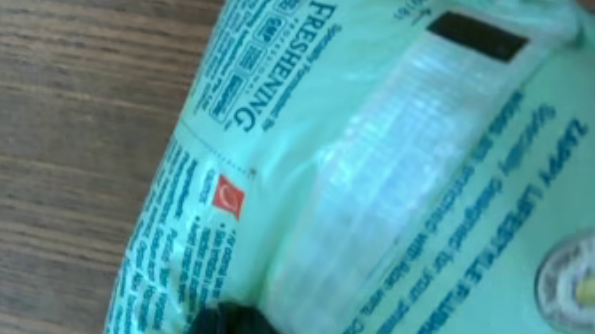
The spot at pixel 294,197 is at a depth of 8.3 cm.
Of the spot at pixel 528,195 and the spot at pixel 105,18, nearest the camera position is the spot at pixel 528,195.
The z-distance from the camera to the spot at pixel 409,83 is 8.1 cm.
The z-distance from the camera to the spot at pixel 309,154 is 8.3 cm.
Relative to the camera, the spot at pixel 16,296 is deeper than the spot at pixel 503,227 by 3.3 cm.
Straight-line distance, the spot at pixel 294,197 to the spot at pixel 105,18: 5.1 cm.
